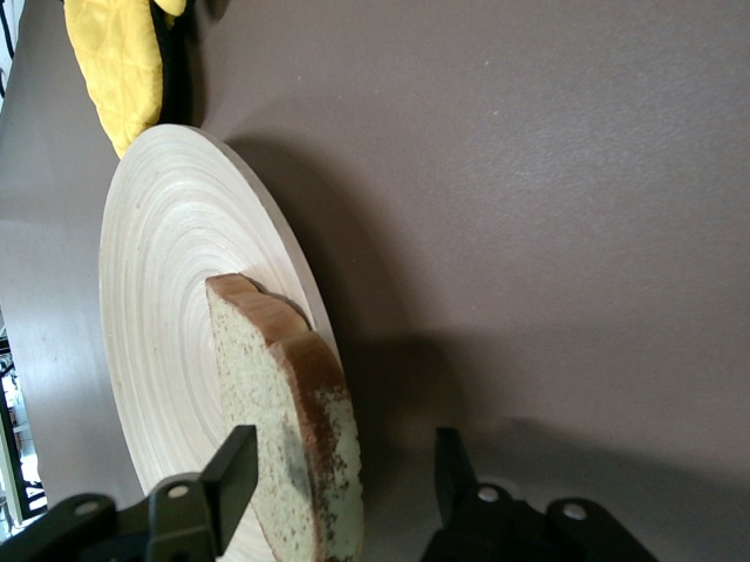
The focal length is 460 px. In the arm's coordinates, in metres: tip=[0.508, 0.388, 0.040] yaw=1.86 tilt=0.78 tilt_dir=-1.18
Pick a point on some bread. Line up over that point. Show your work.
Bread: pixel (287, 411)
Spot straight below the gripper: (348, 447)
Error right in the image ≈ -0.009 m
Error up in the image ≈ 0.017 m
Image right, in the arm's axes = (cos(yaw), sin(yaw)) = (cos(1.86), sin(1.86)) = (-0.285, 0.958)
Image up, in the arm's axes = (-sin(yaw), cos(yaw)) = (-0.958, -0.285)
Move = error right × image right + error up × image up = -0.009 × (-0.285, 0.958) + 0.017 × (-0.958, -0.285) = (-0.014, -0.013) m
Goal = tip + move = (0.508, 0.388) + (-0.014, -0.013) = (0.494, 0.375) m
Length of the move = √((-0.014)² + (-0.013)²) = 0.019 m
Lined up before the move (within 0.02 m)? 0.019 < 0.02, so yes
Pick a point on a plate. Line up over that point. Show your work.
Plate: pixel (165, 292)
Spot straight below the gripper: (348, 447)
Error right in the image ≈ -0.225 m
Error up in the image ≈ 0.023 m
Image right, in the arm's axes = (cos(yaw), sin(yaw)) = (cos(1.86), sin(1.86)) = (-0.285, 0.958)
Image up, in the arm's axes = (-sin(yaw), cos(yaw)) = (-0.958, -0.285)
Move = error right × image right + error up × image up = -0.225 × (-0.285, 0.958) + 0.023 × (-0.958, -0.285) = (0.042, -0.222) m
Goal = tip + move = (0.508, 0.388) + (0.042, -0.222) = (0.550, 0.166) m
Length of the move = √(0.042² + (-0.222)²) = 0.226 m
Lined up before the move (within 0.02 m)? 0.226 ≥ 0.02, so no
